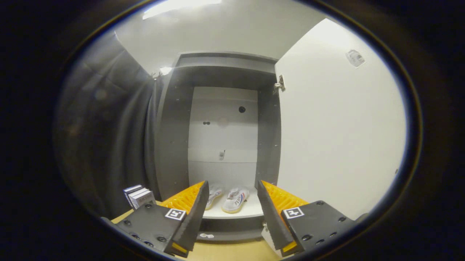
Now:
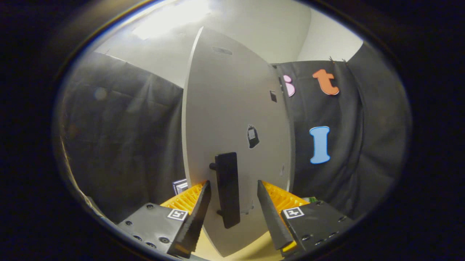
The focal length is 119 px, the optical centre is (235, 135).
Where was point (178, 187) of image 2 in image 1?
[130, 195]
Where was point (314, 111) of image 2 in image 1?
hidden
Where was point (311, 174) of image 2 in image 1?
hidden
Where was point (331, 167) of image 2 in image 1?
hidden
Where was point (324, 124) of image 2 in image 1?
hidden
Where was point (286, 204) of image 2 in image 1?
on the gripper
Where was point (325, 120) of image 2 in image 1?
hidden
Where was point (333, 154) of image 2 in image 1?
hidden
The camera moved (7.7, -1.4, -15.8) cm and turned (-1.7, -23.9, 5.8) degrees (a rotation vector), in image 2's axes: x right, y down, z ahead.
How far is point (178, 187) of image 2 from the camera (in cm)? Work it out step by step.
Match in image 1: (130, 195)
Lens distortion: too large to triangulate
Depth ≈ 63.3 cm
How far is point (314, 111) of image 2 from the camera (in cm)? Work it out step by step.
Match in image 1: hidden, so can't triangulate
Depth ≈ 70.8 cm
